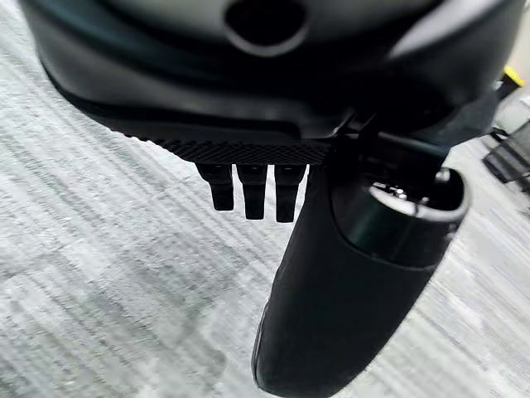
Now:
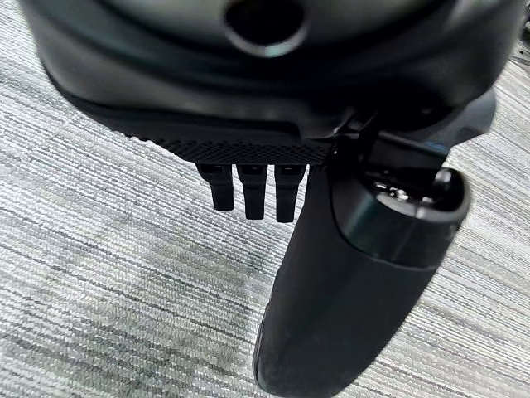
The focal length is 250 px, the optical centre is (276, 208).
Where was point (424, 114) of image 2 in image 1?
on the gripper
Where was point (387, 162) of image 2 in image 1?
on the gripper
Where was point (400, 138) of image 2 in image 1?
on the gripper
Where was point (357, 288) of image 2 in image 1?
on the gripper
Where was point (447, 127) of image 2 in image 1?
on the gripper
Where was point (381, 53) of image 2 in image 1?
on the gripper
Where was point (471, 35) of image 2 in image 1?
on the gripper
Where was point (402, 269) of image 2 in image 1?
on the gripper
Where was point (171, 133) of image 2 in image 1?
on the gripper
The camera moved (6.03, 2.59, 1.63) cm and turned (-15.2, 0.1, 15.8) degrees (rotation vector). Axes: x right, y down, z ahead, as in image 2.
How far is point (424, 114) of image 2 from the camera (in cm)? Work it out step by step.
Match in image 1: it moves with the camera, so can't triangulate
Estimated depth ≈ 6.0 cm
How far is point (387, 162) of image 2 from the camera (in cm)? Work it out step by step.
Match in image 1: it moves with the camera, so can't triangulate
Estimated depth ≈ 6.5 cm
